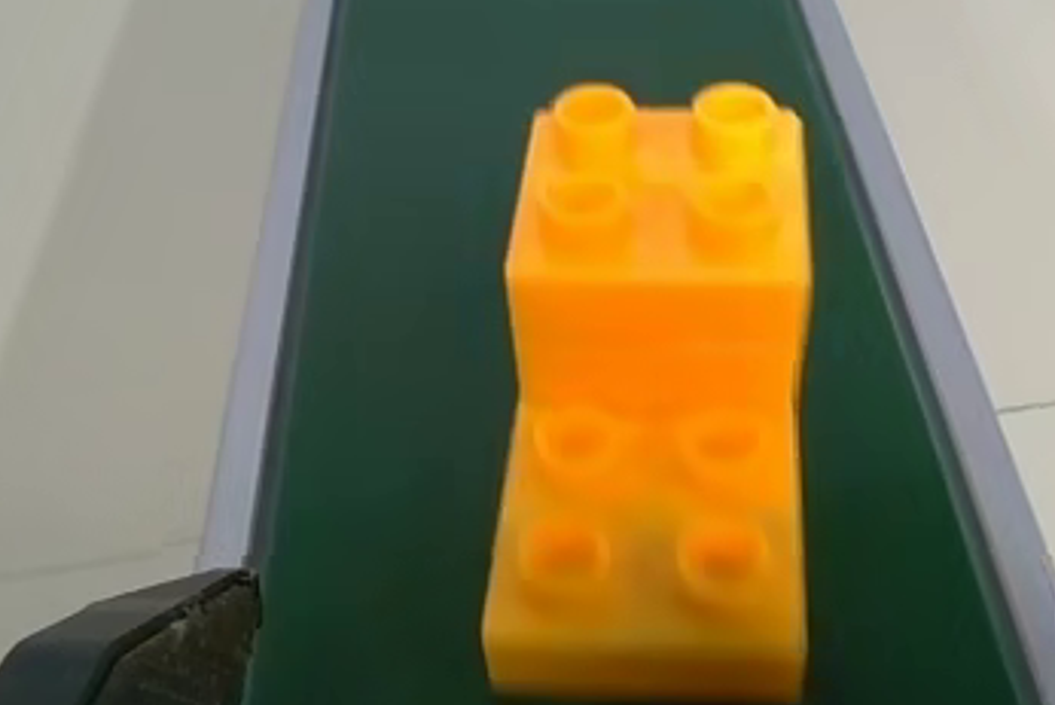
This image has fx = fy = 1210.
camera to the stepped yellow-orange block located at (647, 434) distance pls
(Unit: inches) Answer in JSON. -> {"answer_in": 4.6}
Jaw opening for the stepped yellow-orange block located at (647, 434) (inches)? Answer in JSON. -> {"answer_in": 1.1}
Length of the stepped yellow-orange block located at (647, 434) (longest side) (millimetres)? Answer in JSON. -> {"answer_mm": 61}
